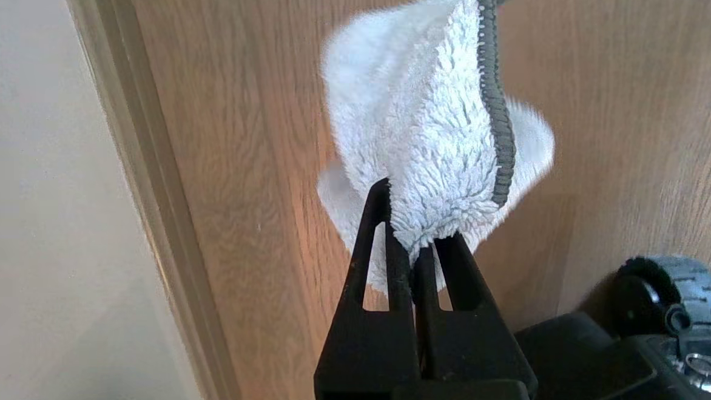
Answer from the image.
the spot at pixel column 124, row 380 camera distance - 41.4 centimeters.
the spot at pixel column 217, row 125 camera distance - 46.9 centimeters.
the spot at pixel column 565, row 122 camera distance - 45.1 centimeters.
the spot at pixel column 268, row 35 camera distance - 42.8 centimeters.
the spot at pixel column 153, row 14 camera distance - 42.3 centimeters.
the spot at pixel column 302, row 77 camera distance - 44.5 centimeters.
